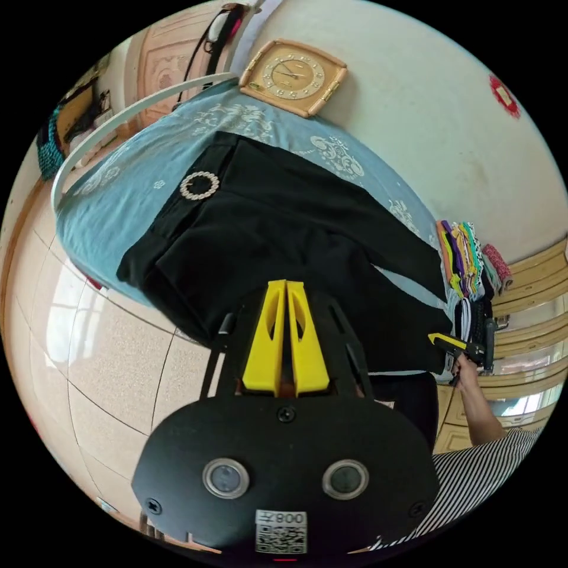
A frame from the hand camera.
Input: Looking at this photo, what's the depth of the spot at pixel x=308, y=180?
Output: 0.408m
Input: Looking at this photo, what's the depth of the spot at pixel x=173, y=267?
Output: 0.225m
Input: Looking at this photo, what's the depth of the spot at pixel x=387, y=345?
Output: 0.411m
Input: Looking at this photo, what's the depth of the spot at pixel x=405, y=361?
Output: 0.438m
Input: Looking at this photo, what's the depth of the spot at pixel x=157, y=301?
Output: 0.210m
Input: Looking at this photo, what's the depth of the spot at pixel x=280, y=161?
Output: 0.379m
